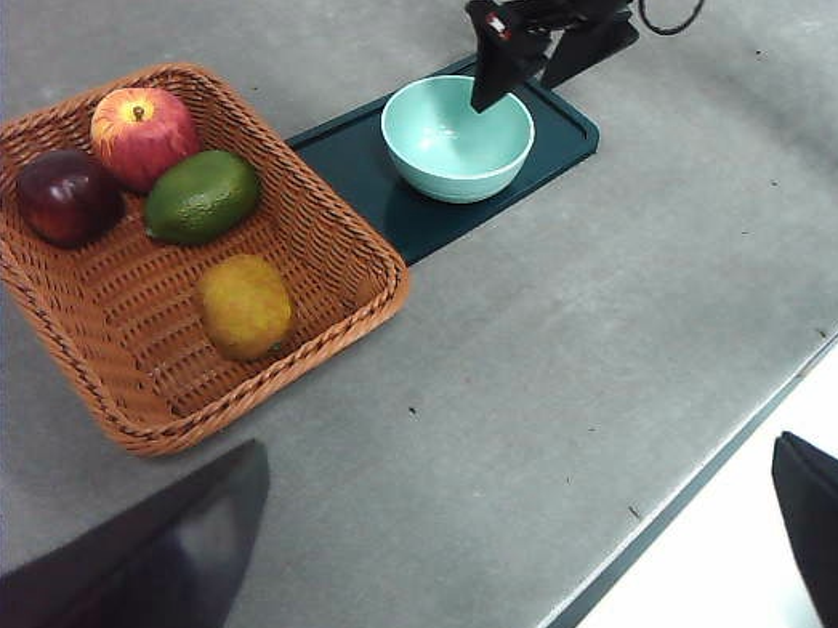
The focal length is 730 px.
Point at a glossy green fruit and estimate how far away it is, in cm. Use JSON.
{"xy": [201, 194], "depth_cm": 50.2}
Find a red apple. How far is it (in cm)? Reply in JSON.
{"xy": [140, 135], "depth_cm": 50.5}
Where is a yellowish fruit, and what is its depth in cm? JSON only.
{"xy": [247, 306], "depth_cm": 45.7}
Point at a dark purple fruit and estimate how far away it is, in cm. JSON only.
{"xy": [68, 194], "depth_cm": 48.5}
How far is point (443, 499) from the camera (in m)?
0.454
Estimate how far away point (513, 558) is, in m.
0.437
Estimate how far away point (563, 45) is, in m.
0.563
